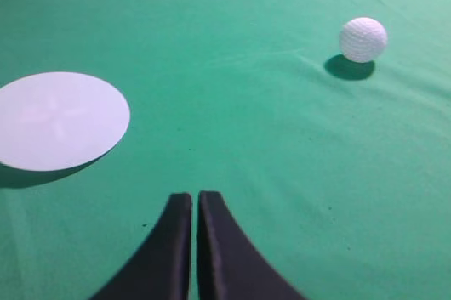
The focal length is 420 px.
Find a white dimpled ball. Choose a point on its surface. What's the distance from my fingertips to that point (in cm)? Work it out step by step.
Where the fingertips would meet: pixel (196, 223), depth ≈ 12.0 cm
White dimpled ball: pixel (363, 36), depth ≈ 35.7 cm
Ahead = object depth - fingertip depth = 35.7 - 12.0 = 23.7 cm
Right of the fingertips ≈ 14.6 cm
Down from the fingertips ≈ -9.7 cm
Straight-line distance = √(ahead² + right² + down²) = √(23.7² + 14.6² + (-9.7)²) = 29.5 cm
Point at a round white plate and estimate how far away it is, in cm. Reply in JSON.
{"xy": [55, 120], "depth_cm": 33.9}
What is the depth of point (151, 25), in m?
0.468
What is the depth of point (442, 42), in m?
0.404
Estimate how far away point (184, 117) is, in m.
0.342
